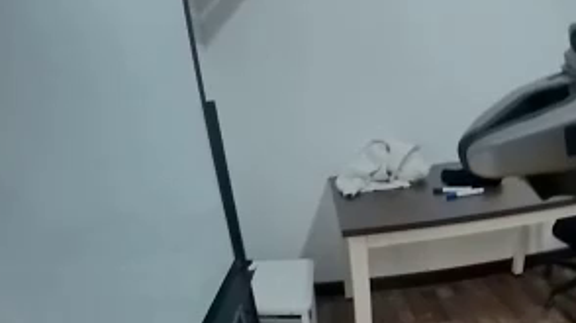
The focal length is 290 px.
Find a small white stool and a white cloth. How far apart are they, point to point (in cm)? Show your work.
Small white stool: pixel (283, 282), depth: about 129.1 cm
White cloth: pixel (388, 165), depth: about 125.5 cm
Gap in the image plane: about 71.0 cm
Depth gap = 129.1 - 125.5 = 3.6 cm
Straight-line distance = sqrt(gap in the image plane^2 + depth gap^2) = sqrt(71.0^2 + 3.6^2) = 71.1 cm
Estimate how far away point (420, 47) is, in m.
1.361
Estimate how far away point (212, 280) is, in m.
0.467
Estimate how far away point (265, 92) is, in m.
1.578
